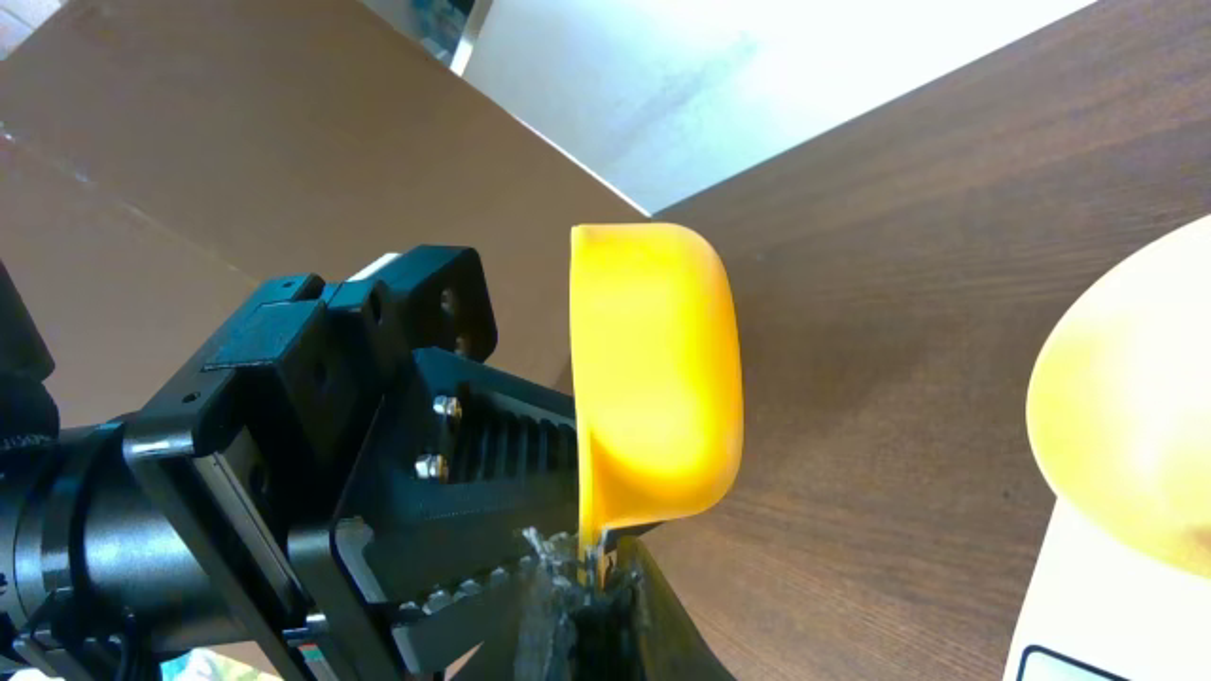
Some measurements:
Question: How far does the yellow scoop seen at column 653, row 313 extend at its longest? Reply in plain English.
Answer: Around 2.0 inches long.

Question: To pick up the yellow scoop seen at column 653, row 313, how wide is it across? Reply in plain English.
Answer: 1.1 inches, roughly.

